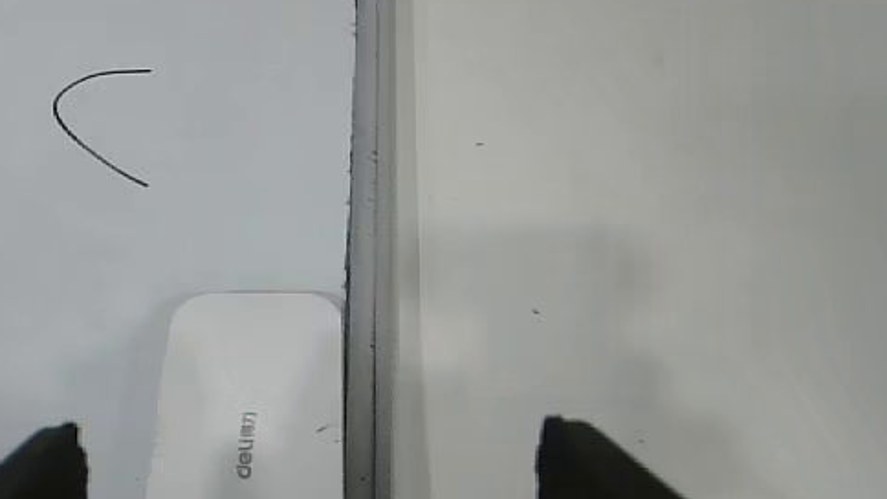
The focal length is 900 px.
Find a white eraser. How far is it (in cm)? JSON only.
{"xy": [242, 485], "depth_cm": 27.2}
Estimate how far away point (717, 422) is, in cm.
32.4
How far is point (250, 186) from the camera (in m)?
0.384
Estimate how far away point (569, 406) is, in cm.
32.9
